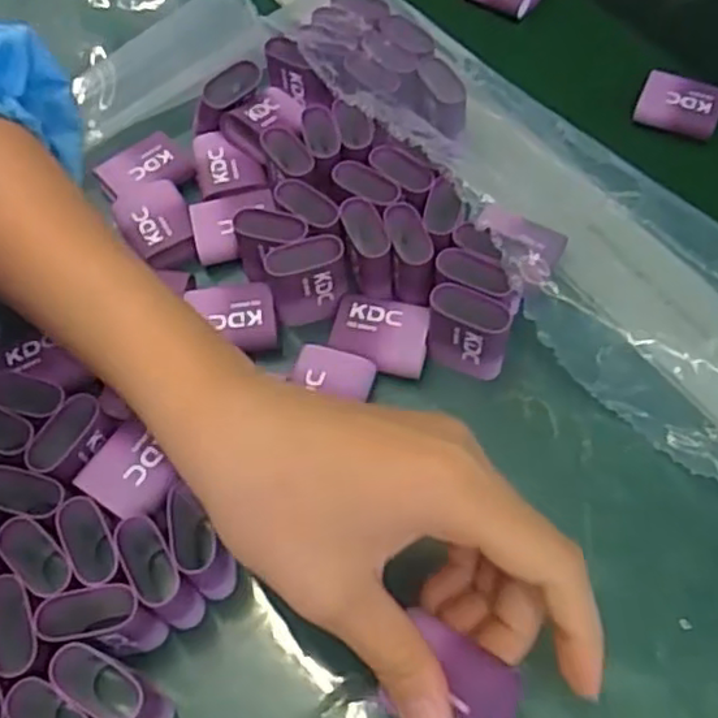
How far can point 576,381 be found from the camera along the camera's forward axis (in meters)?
0.337

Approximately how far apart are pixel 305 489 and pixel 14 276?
136mm

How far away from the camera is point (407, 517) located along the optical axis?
218mm

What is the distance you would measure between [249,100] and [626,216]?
19.7 centimetres

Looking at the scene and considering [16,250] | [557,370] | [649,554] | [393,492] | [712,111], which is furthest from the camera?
[712,111]

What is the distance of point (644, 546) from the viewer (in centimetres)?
31.2

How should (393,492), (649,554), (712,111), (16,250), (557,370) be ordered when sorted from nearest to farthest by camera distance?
(393,492) → (16,250) → (649,554) → (557,370) → (712,111)

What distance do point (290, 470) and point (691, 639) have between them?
175 millimetres

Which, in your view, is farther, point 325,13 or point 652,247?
point 325,13

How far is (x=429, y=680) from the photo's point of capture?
232 mm

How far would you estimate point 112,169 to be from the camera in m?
0.398

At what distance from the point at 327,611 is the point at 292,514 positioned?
0.096 feet

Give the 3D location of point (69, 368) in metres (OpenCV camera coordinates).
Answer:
(-0.128, 0.004, 0.350)

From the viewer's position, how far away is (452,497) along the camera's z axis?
217 millimetres

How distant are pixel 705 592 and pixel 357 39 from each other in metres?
0.303

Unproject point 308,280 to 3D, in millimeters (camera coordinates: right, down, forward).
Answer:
(-22, -34, 340)

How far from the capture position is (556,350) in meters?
0.331

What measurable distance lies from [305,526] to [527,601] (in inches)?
3.18

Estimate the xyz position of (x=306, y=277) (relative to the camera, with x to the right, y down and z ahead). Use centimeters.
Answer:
(-2.3, -3.5, 33.8)

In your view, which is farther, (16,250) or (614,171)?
(614,171)

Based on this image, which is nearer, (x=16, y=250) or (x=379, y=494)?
(x=379, y=494)

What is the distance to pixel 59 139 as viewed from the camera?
0.332 metres

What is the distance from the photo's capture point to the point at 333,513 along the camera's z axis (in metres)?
0.217
